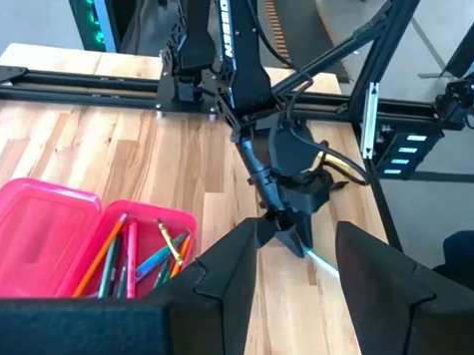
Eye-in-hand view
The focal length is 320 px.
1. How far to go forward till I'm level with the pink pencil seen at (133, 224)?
The pink pencil seen at (133, 224): 345 mm.
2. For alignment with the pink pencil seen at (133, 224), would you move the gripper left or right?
I'm going with left.
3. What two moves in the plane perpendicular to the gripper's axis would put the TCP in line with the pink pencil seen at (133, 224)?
Go 224 mm to the left and 175 mm down.
